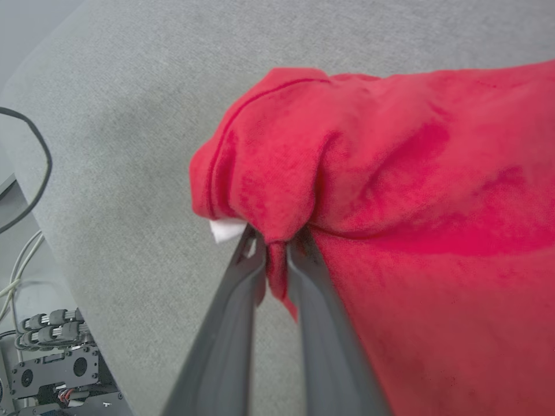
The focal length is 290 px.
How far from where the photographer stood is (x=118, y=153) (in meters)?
0.231

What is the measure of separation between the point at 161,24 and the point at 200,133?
0.160 m

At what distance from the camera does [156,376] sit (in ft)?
0.555

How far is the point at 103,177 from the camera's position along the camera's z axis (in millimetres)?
230

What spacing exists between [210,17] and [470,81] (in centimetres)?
23.2

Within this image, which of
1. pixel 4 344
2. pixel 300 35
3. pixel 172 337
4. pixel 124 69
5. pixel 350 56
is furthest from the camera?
pixel 4 344

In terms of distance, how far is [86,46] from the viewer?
0.311 metres

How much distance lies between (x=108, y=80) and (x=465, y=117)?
302 millimetres

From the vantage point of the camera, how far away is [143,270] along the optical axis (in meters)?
0.191

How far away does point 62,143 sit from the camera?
10.47 inches

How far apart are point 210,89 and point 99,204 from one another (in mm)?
130

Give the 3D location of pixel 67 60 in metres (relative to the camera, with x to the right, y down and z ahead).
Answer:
(-0.247, -0.173, 0.314)

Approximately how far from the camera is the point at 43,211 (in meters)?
0.252

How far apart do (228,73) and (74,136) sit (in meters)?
0.166

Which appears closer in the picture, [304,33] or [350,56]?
[350,56]

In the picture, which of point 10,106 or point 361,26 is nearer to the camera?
point 361,26

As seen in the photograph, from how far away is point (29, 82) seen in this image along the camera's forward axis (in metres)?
0.334

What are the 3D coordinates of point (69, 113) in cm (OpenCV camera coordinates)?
(-21.3, -9.7, 27.6)

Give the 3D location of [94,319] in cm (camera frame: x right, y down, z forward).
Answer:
(-13.4, 8.2, 20.1)

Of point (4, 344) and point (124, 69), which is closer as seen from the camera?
point (124, 69)

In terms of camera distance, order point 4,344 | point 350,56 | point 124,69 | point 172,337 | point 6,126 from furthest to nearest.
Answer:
1. point 4,344
2. point 6,126
3. point 124,69
4. point 350,56
5. point 172,337

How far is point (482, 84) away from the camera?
0.421ft

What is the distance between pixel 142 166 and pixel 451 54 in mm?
230
